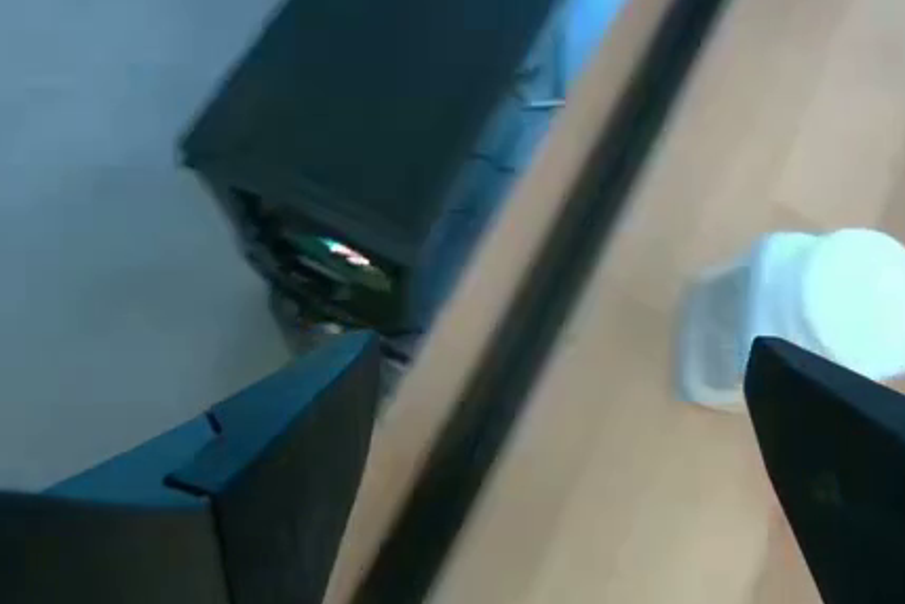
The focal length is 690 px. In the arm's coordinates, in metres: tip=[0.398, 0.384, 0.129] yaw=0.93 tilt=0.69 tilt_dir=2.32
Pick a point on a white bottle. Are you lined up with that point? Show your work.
White bottle: pixel (832, 292)
Where the gripper would land if it went straight down: (486, 425)
Offset right in the image ≈ 0.080 m
Offset up in the image ≈ 0.027 m
Image right, in the arm's axes = (cos(yaw), sin(yaw)) = (cos(0.93), sin(0.93)) = (0.598, 0.802)
Image up, in the arm's axes = (-sin(yaw), cos(yaw)) = (-0.802, 0.598)
Move = offset right * image right + offset up * image up = 0.080 * (0.598, 0.802) + 0.027 * (-0.802, 0.598) = (0.026, 0.080) m
New position = tip + move = (0.398, 0.384) + (0.026, 0.080) = (0.424, 0.464) m
Length of the move = sqrt(0.026^2 + 0.080^2) = 0.084 m
Lined up (within 0.02 m)? 0.084 >= 0.02, so no
